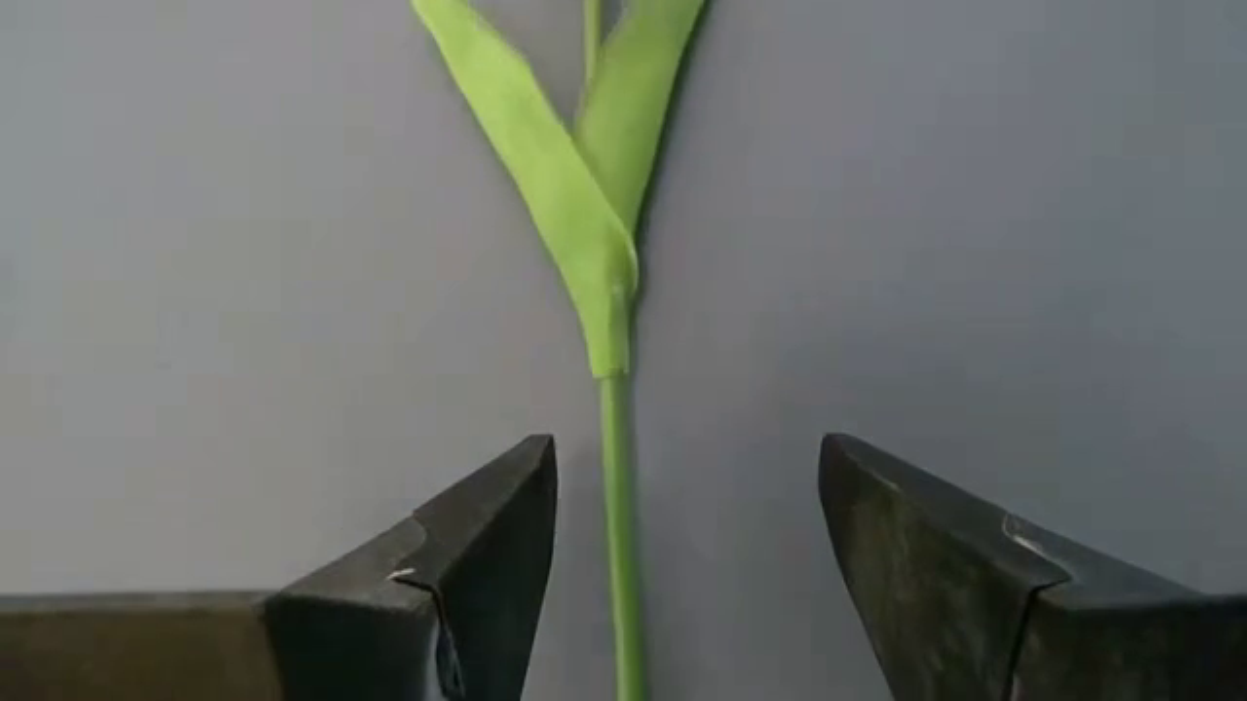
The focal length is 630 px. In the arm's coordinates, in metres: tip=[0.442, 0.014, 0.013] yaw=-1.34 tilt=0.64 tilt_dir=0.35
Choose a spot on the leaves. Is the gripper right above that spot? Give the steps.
Leaves: at (583, 195)
Where the gripper would land: (688, 474)
Offset right in the image ≈ -0.020 m
Offset up in the image ≈ 0.056 m
Image right, in the arm's axes = (cos(yaw), sin(yaw)) = (cos(-1.34), sin(-1.34)) = (0.229, -0.973)
Image up, in the arm's axes = (-sin(yaw), cos(yaw)) = (0.973, 0.229)
Move = offset right × image right + offset up × image up = -0.020 × (0.229, -0.973) + 0.056 × (0.973, 0.229) = (0.050, 0.032) m
Goal = tip + move = (0.442, 0.014) + (0.050, 0.032) = (0.492, 0.046) m
Distance to move = √(0.050² + 0.032²) = 0.059 m
Lined up (within 0.02 m)? 0.059 ≥ 0.02, so no
